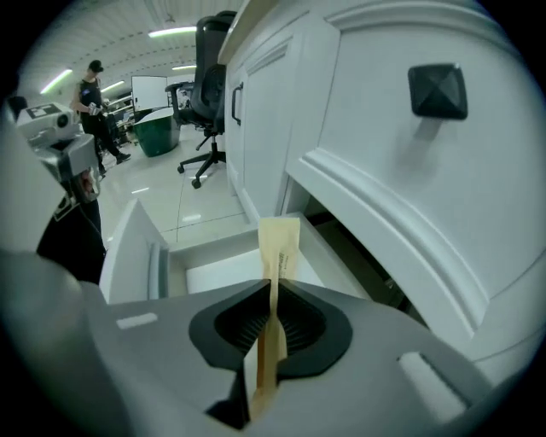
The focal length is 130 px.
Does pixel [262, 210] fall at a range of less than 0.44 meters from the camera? Yes.
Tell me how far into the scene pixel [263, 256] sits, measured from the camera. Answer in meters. 0.126 meters.
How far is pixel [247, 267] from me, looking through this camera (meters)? 0.204 meters.
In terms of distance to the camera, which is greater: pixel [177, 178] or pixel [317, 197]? Pixel [177, 178].
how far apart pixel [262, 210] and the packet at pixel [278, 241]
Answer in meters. 0.206 meters.
